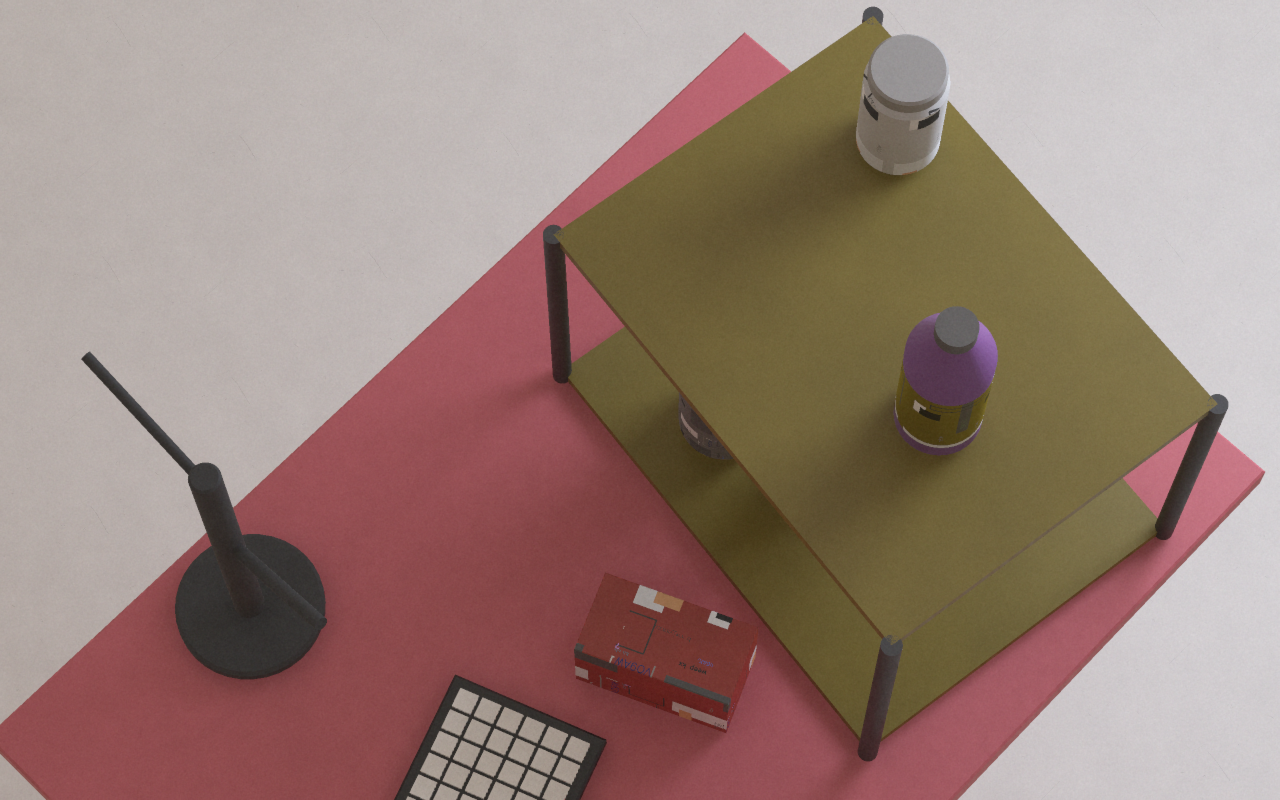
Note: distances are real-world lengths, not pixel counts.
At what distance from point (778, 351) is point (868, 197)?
0.141m

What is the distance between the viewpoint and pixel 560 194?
148.65 inches

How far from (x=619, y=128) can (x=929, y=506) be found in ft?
5.043

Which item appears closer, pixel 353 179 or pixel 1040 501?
pixel 1040 501

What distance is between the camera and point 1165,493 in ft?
8.634

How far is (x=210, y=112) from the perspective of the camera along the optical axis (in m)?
3.816

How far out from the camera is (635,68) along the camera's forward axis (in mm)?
3837

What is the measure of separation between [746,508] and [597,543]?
4.81 inches

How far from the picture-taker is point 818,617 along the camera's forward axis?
2.583 meters

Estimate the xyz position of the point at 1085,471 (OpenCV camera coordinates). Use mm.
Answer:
(319, 51, 2348)

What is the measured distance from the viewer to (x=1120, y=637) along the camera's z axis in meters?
3.574

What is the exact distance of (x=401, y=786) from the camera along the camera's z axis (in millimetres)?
2529

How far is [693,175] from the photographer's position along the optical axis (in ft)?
7.995

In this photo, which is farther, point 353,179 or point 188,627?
point 353,179

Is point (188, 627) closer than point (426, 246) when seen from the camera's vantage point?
Yes

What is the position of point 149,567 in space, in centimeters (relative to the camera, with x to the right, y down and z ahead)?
(-54.0, 18.4, 360.7)

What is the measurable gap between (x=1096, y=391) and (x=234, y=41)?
173.5 cm
